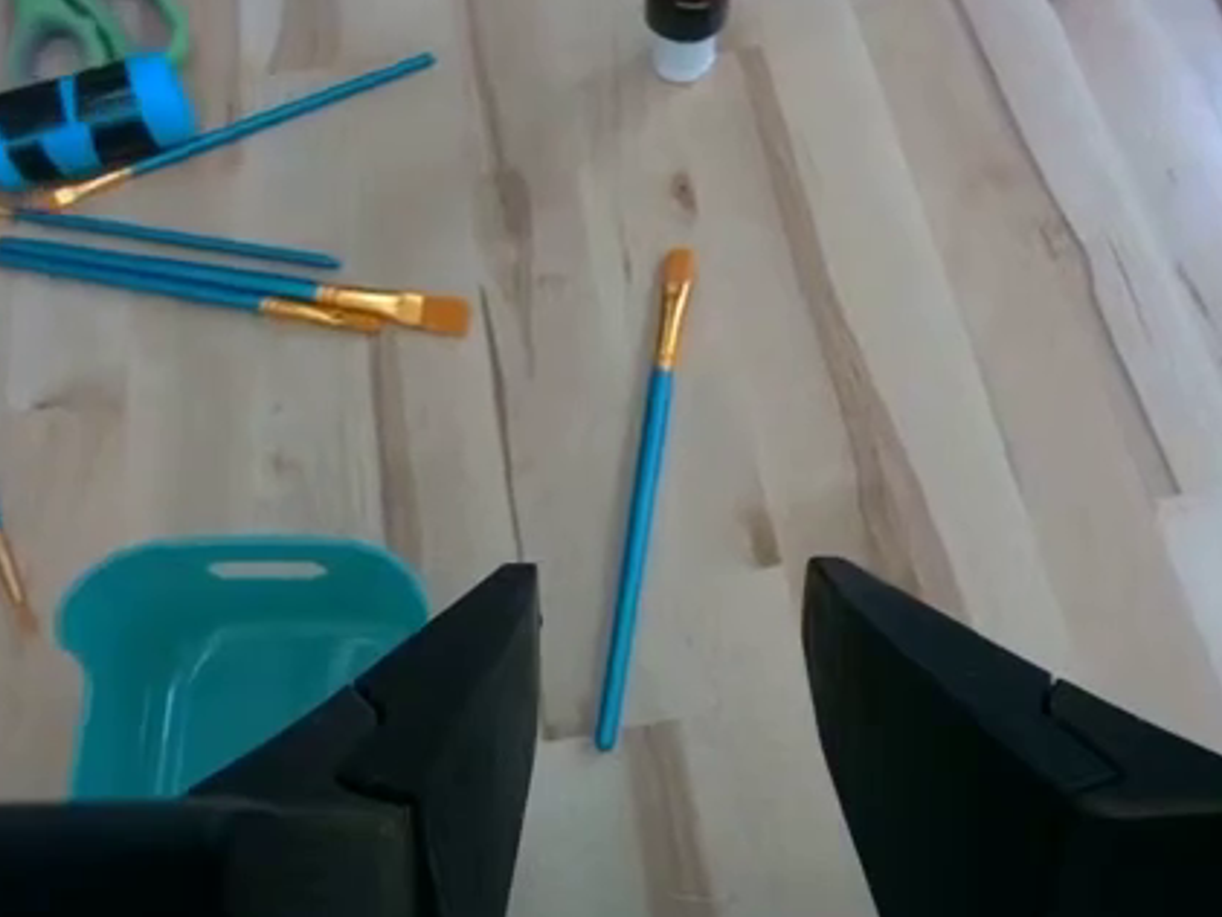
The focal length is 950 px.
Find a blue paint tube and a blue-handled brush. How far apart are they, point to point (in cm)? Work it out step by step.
Blue paint tube: at (62, 129), depth: about 35.4 cm
Blue-handled brush: at (680, 265), depth: about 36.0 cm
Difference across the image: about 23.9 cm
Depth difference = 36.0 - 35.4 = 0.6 cm
Straight-line distance = sqrt(difference across the image^2 + depth difference^2) = sqrt(23.9^2 + 0.6^2) = 23.9 cm
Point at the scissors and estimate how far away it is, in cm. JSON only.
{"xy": [88, 21], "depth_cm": 40.1}
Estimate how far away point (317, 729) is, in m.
0.068
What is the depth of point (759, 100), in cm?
39.2
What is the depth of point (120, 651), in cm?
27.3
